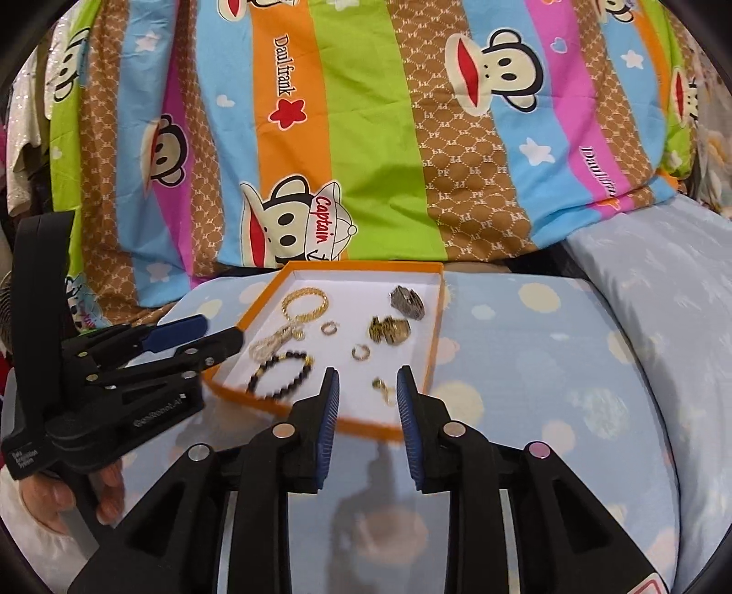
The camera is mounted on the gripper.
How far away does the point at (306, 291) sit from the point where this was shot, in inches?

~14.0 inches

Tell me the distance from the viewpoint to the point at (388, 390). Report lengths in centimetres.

~23.5 centimetres

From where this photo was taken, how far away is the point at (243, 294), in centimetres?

~39.2 centimetres

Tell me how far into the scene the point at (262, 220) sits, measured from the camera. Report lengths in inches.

~17.2 inches

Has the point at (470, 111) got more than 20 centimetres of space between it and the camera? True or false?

True

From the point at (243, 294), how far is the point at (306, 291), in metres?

~0.111 metres

